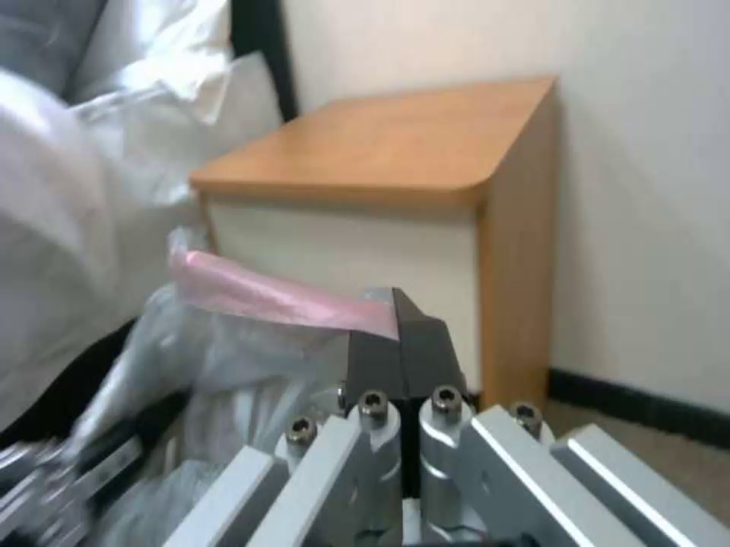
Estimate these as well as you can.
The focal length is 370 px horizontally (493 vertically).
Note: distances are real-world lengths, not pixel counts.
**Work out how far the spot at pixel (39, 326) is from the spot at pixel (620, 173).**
72.1 cm

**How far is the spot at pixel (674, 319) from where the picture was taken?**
55.3 cm

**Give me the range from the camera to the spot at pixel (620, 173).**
51.8 cm

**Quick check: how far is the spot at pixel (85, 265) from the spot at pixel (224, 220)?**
15.9 cm

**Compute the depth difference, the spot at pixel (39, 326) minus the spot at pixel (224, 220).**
-10.6 cm

